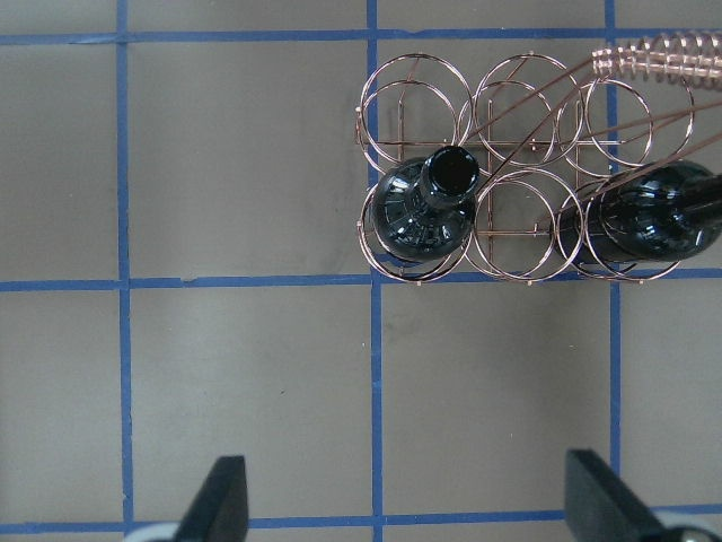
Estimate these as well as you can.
How far must you still advance to be level with the bottle at (440, 226) (millimetres)?
Looking down the gripper's axis, the fingertips are behind the bottle at (440, 226) by 184 mm.
How far should you strafe to line up with the bottle at (440, 226) (millimetres)?
To line the gripper up with the bottle at (440, 226), it needs to move 37 mm to the right.
What lateral offset do the fingertips have to make up to be aligned with the coiled handle (millimetres)?
The left/right gap between the gripper fingers and the coiled handle measures 108 mm to the right.
Compute the distance along the gripper's forward axis from the finger tips to the coiled handle. Use millimetres.
The approach-axis offset between the TCP and the coiled handle is 42 mm.
